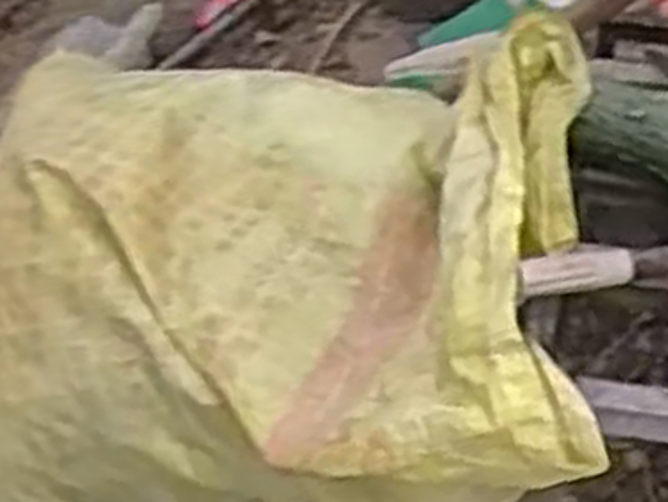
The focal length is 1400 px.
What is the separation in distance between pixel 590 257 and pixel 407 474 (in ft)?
0.721

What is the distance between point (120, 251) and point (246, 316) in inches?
5.78

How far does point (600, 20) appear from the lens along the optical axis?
138.1cm

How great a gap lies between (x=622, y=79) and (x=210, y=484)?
559 millimetres

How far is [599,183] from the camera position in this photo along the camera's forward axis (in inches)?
48.53

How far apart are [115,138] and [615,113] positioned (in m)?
0.510

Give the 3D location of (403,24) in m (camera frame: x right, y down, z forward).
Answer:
(0.101, -0.332, 2.048)

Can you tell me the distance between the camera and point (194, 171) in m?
1.428

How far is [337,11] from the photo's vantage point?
208.4 cm

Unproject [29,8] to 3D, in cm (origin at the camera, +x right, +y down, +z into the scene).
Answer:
(-43.9, -35.8, 214.1)

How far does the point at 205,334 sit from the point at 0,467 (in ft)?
0.910

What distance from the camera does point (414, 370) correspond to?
1.238 meters

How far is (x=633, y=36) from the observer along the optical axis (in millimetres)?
1406

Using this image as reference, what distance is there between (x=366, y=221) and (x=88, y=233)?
264 millimetres

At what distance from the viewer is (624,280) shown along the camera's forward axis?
108.8cm

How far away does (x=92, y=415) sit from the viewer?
1.423m

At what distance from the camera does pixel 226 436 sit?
135.0 cm

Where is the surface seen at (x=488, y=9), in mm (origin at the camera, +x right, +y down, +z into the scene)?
(213, -337, 1933)
